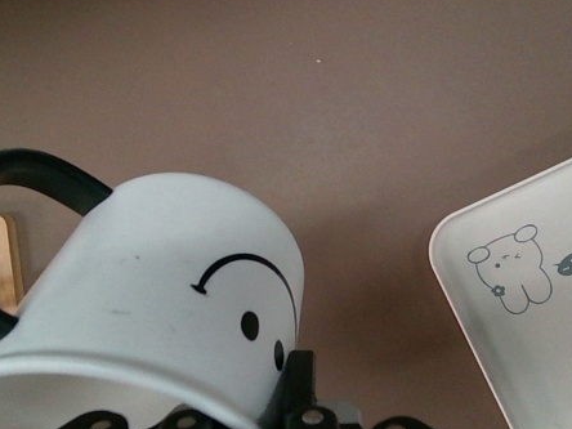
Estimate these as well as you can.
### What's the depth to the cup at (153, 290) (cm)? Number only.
13.6

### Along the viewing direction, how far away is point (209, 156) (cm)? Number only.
44.1

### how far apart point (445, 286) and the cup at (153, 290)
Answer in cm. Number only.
31.4

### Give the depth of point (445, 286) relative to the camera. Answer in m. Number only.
0.401

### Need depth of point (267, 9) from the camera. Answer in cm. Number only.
42.5

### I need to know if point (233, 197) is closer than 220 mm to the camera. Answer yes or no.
Yes

